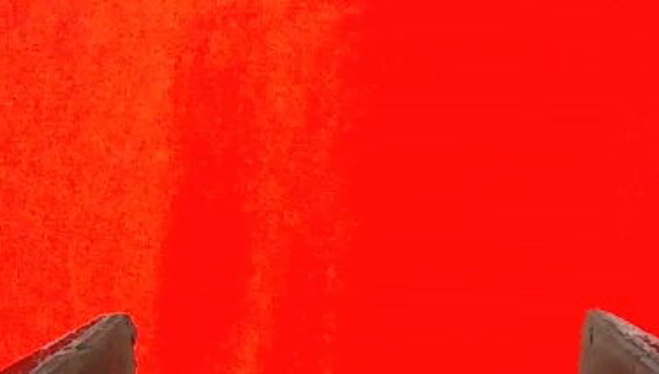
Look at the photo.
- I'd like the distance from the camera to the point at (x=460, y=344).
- 214 mm.
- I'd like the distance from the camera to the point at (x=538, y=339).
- 209 mm.
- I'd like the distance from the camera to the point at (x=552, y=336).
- 209 mm.
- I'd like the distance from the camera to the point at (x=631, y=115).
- 215 mm.
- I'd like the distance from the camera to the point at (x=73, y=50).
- 261 mm.
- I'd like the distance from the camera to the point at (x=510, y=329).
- 212 mm.
